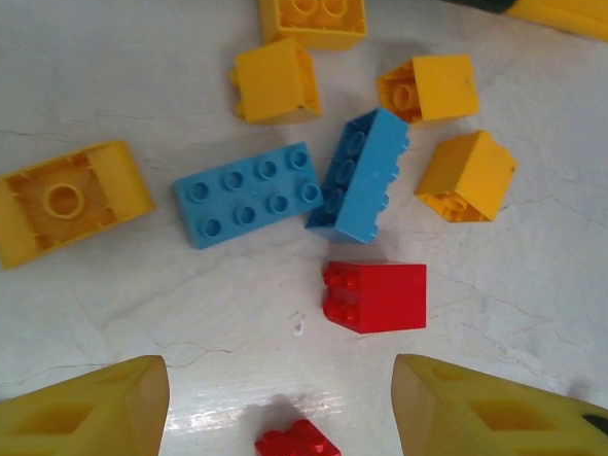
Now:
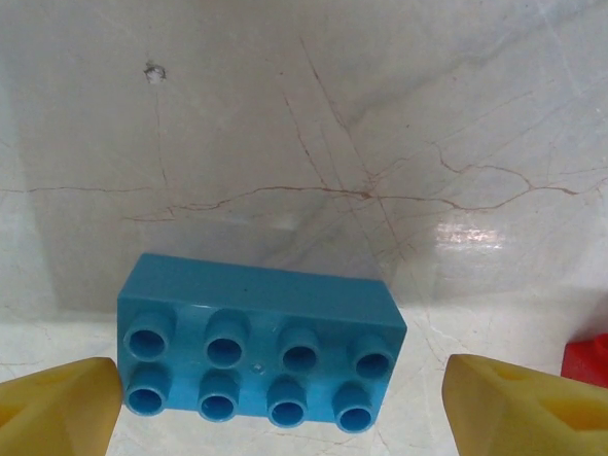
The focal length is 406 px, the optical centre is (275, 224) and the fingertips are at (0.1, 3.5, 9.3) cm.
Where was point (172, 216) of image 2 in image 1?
out of view
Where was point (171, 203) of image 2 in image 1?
out of view
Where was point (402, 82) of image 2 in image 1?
[128, 305]
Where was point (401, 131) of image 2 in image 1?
[130, 329]
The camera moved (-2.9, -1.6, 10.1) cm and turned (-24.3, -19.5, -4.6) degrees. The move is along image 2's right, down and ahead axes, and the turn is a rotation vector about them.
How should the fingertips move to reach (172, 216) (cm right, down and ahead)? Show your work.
Same point in image 1: out of view, so can't triangulate
Depth ~ 9.8 cm
Right of the camera = (x - centre x) * depth / focal length = (172 - 275) * 9.8 / 406 = -2.5 cm
Down from the camera = (y - centre y) * depth / focal length = (216 - 224) * 9.8 / 406 = -0.2 cm
Offset = (right, down, depth) - fingertips = (-2.5, -0.2, 9.8) - (0.1, 3.5, 9.3) = (-2.6, -3.7, 0.5) cm
If I closed now, would that point be between the fingertips? no
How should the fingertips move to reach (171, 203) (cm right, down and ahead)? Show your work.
Same point in image 1: out of view, so can't triangulate
Depth ~ 9.6 cm
Right of the camera = (x - centre x) * depth / focal length = (171 - 275) * 9.6 / 406 = -2.5 cm
Down from the camera = (y - centre y) * depth / focal length = (203 - 224) * 9.6 / 406 = -0.5 cm
Offset = (right, down, depth) - fingertips = (-2.5, -0.5, 9.6) - (0.1, 3.5, 9.3) = (-2.6, -4.0, 0.3) cm
If I closed now, would that point be between the fingertips? no
